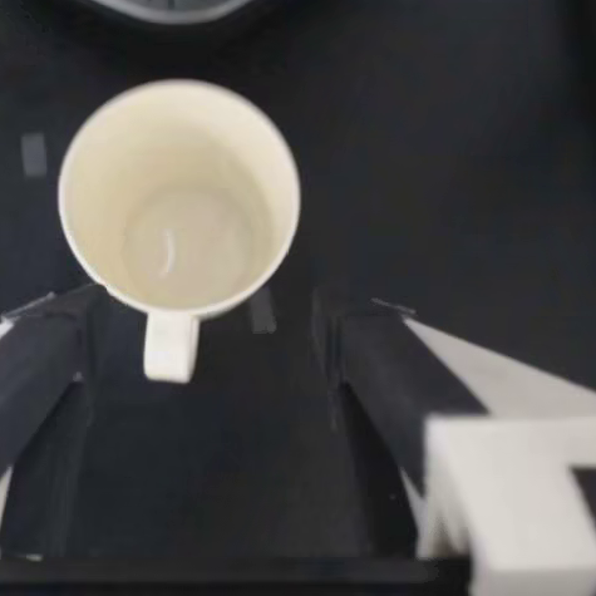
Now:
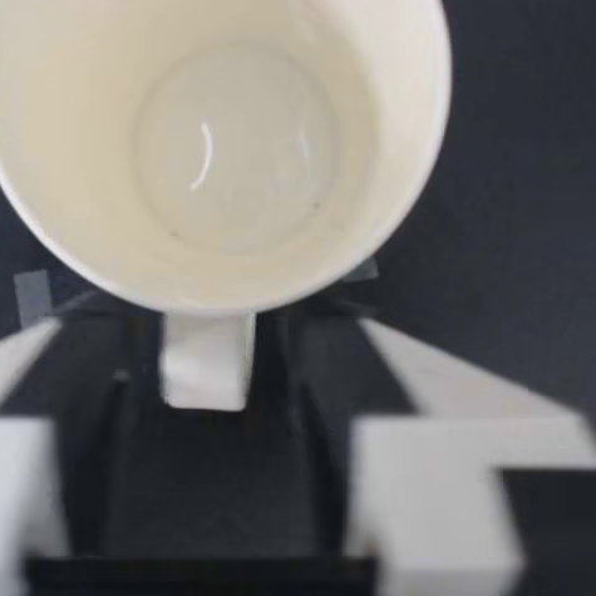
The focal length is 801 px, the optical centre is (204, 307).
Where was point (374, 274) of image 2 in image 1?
[273, 327]
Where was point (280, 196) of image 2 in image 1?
[216, 275]
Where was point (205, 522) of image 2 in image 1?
[153, 487]
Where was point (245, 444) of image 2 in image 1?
[183, 435]
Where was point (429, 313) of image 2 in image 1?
[306, 356]
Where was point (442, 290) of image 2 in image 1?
[314, 342]
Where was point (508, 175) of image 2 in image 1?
[357, 274]
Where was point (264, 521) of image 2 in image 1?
[192, 488]
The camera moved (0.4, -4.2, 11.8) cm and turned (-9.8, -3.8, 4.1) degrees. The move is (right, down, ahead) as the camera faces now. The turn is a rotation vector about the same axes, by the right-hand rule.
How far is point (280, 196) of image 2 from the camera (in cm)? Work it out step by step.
In image 1: (216, 275)
Lens distortion: small
Corrected for the turn = (216, 275) rotated by (9.8, 3.8, -4.1) degrees = (263, 132)
Parallax in y = 132 − 196 = -64 px
Pixels from centre = 132 − 307 = -175 px
Depth = (focal length × move down − pixels from centre × move ahead) / parallax = (801 × (-4.2) − (-175) × 11.8) / (-64) = (-3364.2 − (-2065)) / (-64) = -1299.2 / (-64) = 20.3 cm
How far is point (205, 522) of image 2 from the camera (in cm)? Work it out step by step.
In image 1: (153, 487)
Lens distortion: small
Corrected for the turn = (153, 487) rotated by (9.8, 3.8, -4.1) degrees = (215, 348)
Parallax in y = 348 − 522 = -174 px
Pixels from centre = 348 − 307 = 41 px
Depth = (focal length × move down − pixels from centre × move ahead) / parallax = (801 × (-4.2) − 41 × 11.8) / (-174) = (-3364.2 − 483.8) / (-174) = -3848 / (-174) = 22.1 cm
